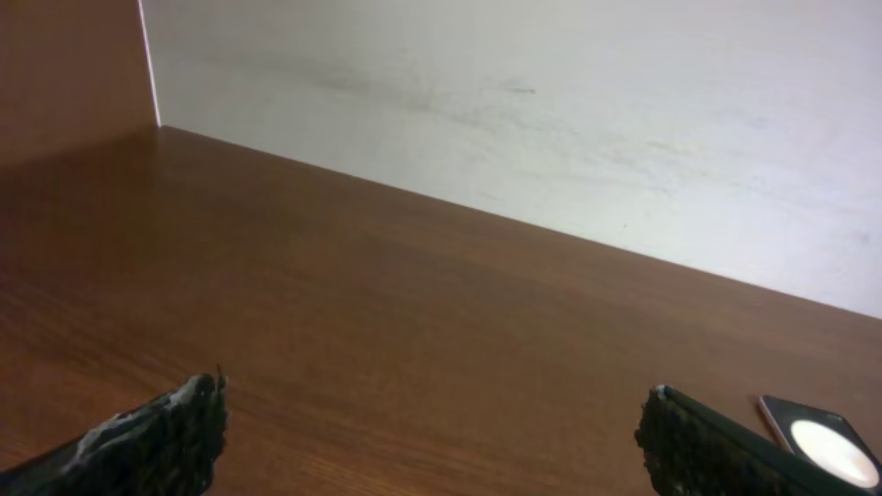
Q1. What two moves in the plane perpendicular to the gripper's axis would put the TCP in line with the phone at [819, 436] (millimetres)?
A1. right: 306 millimetres, down: 221 millimetres

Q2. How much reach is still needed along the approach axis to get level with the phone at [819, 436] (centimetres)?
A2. roughly 18.5 centimetres

